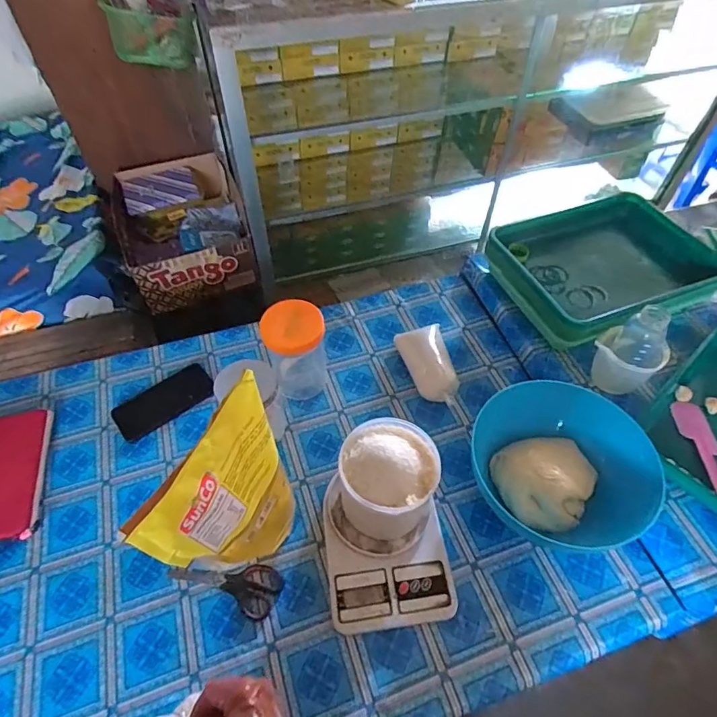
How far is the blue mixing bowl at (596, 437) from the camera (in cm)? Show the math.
Opposite edges: (472, 465), (662, 465)
True span ≈ 27.1 cm
Apparent span = 662 - 472 = 190 px
Focal length ≈ 460 px
Depth = focal length × true span / apparent span = 460 × 27.1 / 190 = 65.6 cm
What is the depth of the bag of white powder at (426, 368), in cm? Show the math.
Opposite edges: (419, 328), (447, 403)
True span ≈ 13.9 cm
Apparent span = √((447 - 419)² + (403 - 328)²) = 80 px
Depth = focal length × true span / apparent span = 460 × 13.9 / 80 = 79.9 cm
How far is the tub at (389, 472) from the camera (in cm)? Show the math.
Opposite edges: (389, 418), (389, 541)
True span ≈ 16.4 cm
Apparent span = 541 - 418 = 123 px
Depth = focal length × true span / apparent span = 460 × 16.4 / 123 = 61.3 cm
